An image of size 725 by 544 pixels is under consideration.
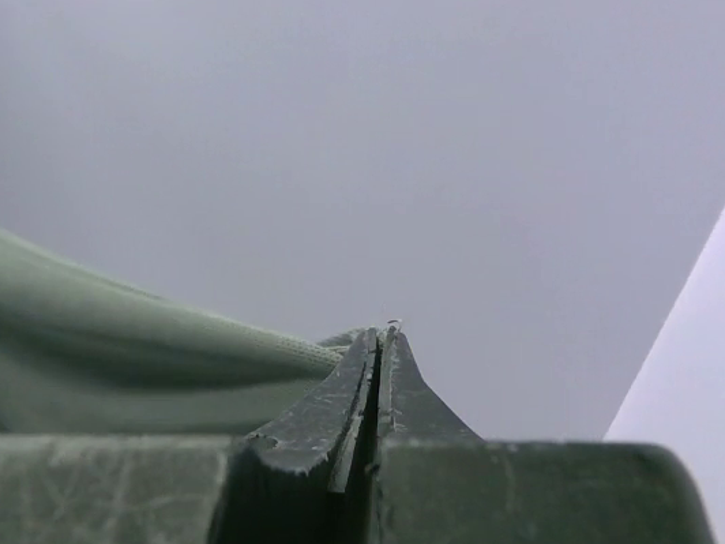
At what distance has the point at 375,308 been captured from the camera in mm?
848

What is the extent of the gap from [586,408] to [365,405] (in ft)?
2.748

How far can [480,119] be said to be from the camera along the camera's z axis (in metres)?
0.691

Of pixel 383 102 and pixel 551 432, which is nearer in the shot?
pixel 383 102

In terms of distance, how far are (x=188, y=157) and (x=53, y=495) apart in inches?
33.00

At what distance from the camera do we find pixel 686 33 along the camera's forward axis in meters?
0.588

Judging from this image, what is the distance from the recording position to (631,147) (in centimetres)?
65.8

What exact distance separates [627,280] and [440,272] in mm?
266

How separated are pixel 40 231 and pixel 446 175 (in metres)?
0.695

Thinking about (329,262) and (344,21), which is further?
(329,262)

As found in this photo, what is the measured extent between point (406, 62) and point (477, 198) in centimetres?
20.3

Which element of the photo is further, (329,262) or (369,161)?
(329,262)

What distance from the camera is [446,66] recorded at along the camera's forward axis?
0.672 m

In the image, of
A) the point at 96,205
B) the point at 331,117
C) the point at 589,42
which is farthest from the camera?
the point at 96,205

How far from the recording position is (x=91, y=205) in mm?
894

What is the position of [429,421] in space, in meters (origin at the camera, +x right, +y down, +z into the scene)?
(0.011, 0.023, 0.083)

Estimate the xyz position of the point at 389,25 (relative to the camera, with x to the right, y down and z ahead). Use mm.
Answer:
(34, -308, 668)

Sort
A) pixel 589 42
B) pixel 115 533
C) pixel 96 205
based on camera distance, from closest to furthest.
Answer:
pixel 115 533, pixel 589 42, pixel 96 205

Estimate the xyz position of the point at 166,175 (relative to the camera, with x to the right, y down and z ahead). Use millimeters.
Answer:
(-296, -147, 837)

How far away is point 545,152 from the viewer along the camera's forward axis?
68.8cm

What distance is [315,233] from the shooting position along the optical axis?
0.819 meters

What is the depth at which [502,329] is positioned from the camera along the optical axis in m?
0.810

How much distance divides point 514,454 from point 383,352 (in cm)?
9.2
